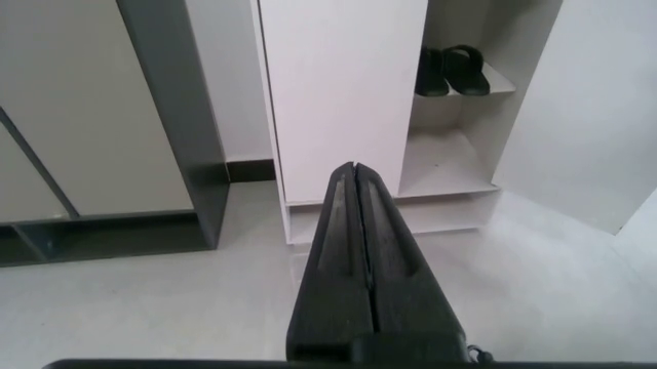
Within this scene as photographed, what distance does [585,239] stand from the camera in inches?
33.51

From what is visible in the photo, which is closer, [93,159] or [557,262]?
[93,159]

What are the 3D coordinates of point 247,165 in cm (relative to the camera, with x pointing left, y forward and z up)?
(23.7, 102.0, 6.5)

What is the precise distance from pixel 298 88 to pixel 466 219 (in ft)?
1.878

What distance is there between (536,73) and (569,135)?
131 mm

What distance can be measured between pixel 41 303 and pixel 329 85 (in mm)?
804

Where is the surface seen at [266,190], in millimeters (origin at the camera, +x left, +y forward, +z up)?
(181, 1019, -9)

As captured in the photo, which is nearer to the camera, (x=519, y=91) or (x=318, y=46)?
(x=318, y=46)

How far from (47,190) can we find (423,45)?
88.1 centimetres

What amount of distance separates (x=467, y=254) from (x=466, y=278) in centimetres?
6.9

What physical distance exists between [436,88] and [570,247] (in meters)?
0.547

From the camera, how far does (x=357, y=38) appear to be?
20.96 inches

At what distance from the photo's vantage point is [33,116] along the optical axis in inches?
22.73

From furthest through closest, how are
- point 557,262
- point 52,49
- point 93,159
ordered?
point 557,262 > point 93,159 > point 52,49

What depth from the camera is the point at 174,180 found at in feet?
2.240

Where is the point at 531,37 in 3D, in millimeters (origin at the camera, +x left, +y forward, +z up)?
(-382, 632, 280)

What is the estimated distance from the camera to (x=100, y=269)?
32.48 inches

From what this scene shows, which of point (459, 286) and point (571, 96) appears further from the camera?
point (459, 286)

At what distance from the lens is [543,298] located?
74.9cm

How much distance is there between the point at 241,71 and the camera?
33.06 inches

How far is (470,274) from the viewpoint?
2.625 feet

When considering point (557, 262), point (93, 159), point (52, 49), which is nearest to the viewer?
point (52, 49)

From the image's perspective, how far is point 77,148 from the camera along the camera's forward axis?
24.51 inches
